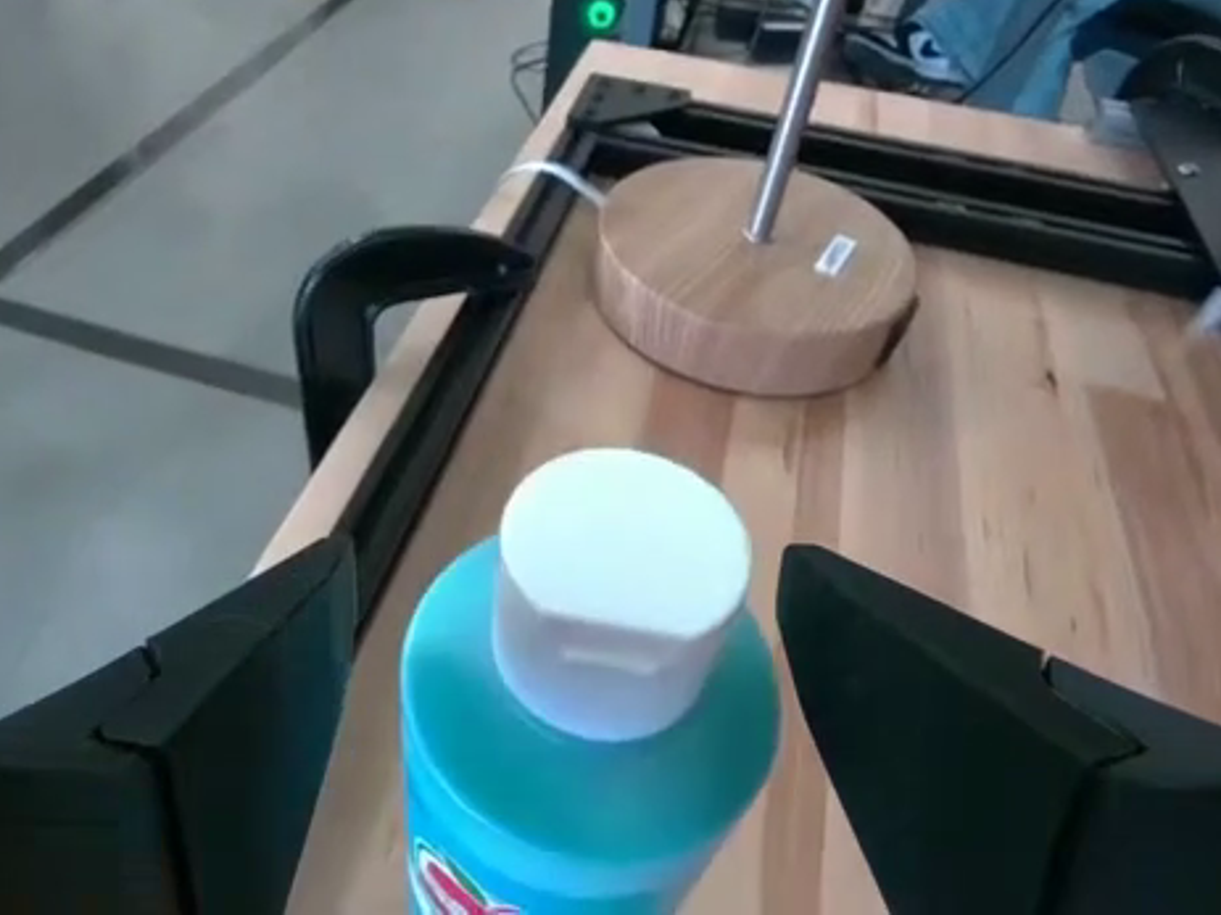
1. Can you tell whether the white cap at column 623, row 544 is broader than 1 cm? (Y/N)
Y
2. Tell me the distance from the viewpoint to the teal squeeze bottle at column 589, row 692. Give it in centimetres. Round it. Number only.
9
